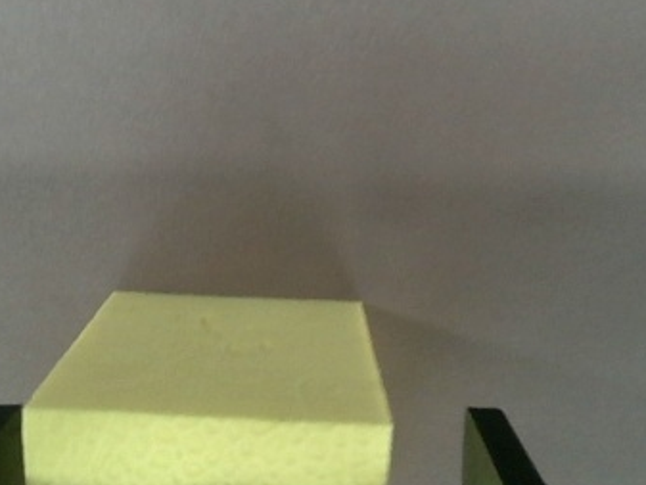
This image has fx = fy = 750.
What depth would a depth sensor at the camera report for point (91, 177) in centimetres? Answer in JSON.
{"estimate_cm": 17.2}
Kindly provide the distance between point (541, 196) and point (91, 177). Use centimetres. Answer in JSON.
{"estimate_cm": 10.6}
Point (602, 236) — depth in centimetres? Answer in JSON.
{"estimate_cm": 17.8}
